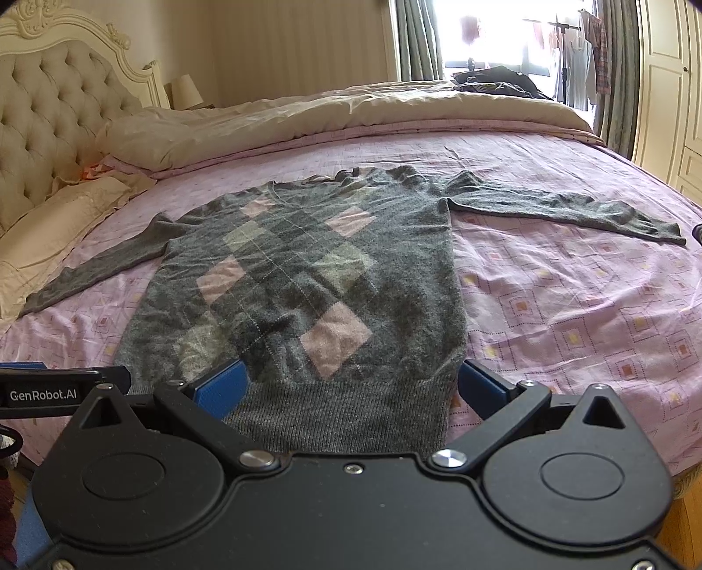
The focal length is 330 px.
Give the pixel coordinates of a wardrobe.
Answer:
(671, 88)

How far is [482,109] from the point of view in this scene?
819 millimetres

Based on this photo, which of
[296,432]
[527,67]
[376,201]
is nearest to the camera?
[296,432]

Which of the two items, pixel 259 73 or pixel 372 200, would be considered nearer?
pixel 372 200

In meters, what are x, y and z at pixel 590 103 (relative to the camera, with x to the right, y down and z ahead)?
(1.623, -1.262, 1.544)

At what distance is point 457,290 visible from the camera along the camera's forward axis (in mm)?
288

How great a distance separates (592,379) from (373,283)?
0.731 ft

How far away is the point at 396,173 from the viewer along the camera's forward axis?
1.778 ft

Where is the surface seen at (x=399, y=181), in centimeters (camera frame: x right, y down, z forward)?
(7.3, -17.4, 51.9)

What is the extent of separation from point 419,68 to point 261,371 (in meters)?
2.597

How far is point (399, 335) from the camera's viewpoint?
275 millimetres

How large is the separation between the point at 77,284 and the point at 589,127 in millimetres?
1447

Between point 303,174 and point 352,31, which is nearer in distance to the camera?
point 303,174

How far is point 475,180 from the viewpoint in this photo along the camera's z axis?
47.7 cm

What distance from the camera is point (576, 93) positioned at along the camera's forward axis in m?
1.616

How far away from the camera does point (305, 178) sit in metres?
0.603

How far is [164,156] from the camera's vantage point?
0.864 m

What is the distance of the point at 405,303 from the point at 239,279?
0.187 metres
